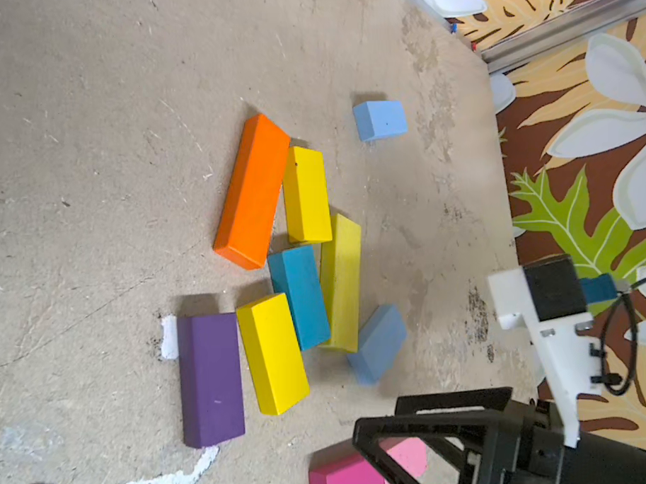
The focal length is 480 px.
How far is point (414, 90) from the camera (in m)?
0.50
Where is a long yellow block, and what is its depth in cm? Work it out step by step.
Pixel: (341, 254)
Endpoints: (338, 349), (341, 214)
Apparent size = √((341 - 338)² + (349 - 214)²) = 135 px
Actual size ≈ 9.0 cm
Depth = focal length × actual size / apparent size = 480 × 9.0 / 135 = 32.0 cm
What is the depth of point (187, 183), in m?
0.27
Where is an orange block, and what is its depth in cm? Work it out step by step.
Pixel: (261, 159)
Endpoints: (237, 263), (273, 123)
Apparent size = √((273 - 237)² + (263 - 123)²) = 145 px
Actual size ≈ 9.0 cm
Depth = focal length × actual size / apparent size = 480 × 9.0 / 145 = 29.8 cm
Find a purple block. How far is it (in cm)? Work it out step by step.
Pixel: (209, 351)
Endpoints: (181, 382), (241, 378)
Apparent size = √((241 - 181)² + (382 - 378)²) = 60 px
Actual size ≈ 3.1 cm
Depth = focal length × actual size / apparent size = 480 × 3.1 / 60 = 24.8 cm
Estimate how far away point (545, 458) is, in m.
0.22
